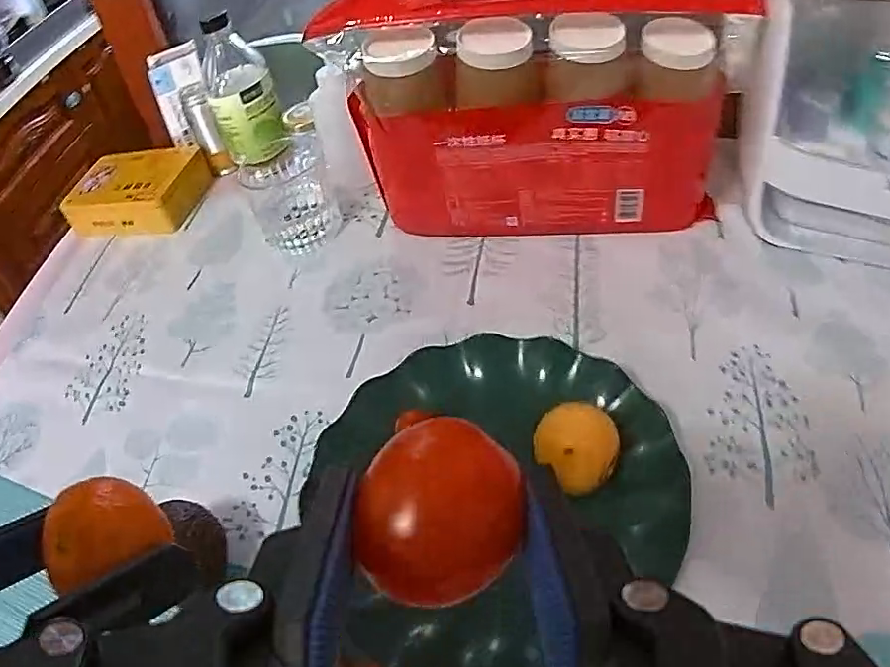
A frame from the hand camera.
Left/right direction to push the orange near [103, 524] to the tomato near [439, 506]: right.
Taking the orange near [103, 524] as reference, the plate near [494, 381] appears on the right side in the photo.
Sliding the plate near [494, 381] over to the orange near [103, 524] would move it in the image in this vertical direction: down.
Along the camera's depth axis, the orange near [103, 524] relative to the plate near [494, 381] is closer.
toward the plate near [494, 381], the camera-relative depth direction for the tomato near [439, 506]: farther
